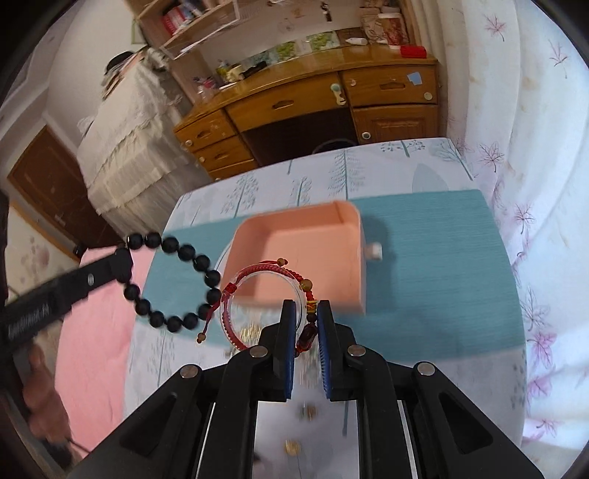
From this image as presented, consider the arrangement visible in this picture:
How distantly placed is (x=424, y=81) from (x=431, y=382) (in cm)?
87.7

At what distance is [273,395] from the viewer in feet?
0.222

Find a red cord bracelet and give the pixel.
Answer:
[258,280]

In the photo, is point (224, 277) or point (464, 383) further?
point (224, 277)

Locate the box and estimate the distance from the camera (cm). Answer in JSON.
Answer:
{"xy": [306, 243], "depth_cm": 32.7}

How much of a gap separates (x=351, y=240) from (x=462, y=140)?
51.5cm

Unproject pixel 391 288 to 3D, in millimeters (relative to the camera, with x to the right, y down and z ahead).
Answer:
(104, 42, 253)

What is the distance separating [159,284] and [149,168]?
0.998 m

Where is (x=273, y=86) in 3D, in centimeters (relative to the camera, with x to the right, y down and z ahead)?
(-11.5, -62.8, 67.7)

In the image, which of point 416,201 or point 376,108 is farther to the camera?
point 376,108

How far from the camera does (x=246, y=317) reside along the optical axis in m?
0.301

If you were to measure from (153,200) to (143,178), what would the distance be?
0.210 metres

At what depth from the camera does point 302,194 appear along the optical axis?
383 millimetres

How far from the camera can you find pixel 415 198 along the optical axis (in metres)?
0.301

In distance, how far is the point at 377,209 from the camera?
1.034 ft

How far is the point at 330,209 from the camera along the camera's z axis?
29.7 cm

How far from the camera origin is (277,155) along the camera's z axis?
3.423 feet

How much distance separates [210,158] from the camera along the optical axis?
1.055 m

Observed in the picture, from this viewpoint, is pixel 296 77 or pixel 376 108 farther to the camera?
pixel 376 108
